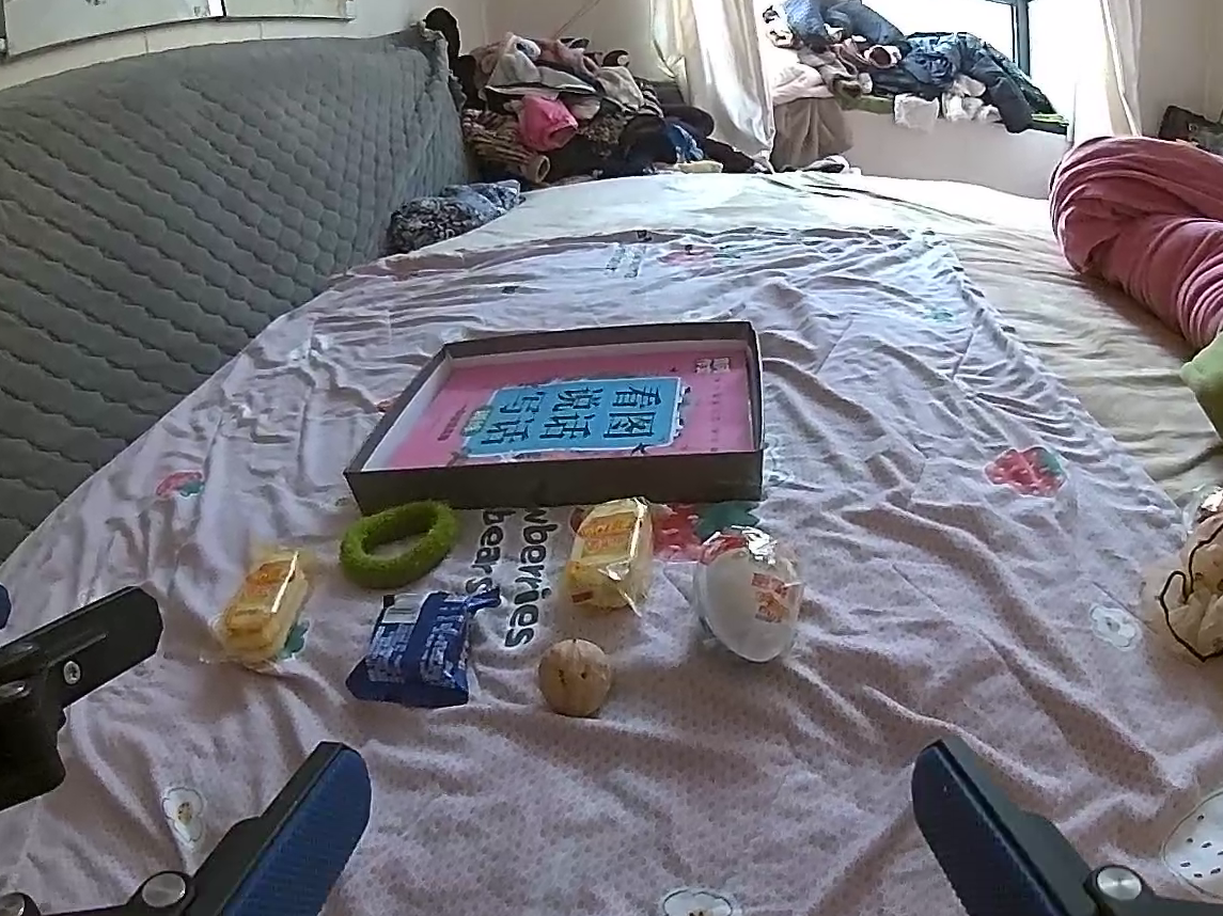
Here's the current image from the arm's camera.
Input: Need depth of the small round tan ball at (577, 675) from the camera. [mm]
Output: Around 286 mm.
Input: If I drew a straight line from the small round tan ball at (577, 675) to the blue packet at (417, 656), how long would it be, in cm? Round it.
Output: My estimate is 9 cm.
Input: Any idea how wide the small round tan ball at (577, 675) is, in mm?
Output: About 33 mm across.
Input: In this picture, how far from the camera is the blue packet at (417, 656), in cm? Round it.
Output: About 31 cm from the camera.
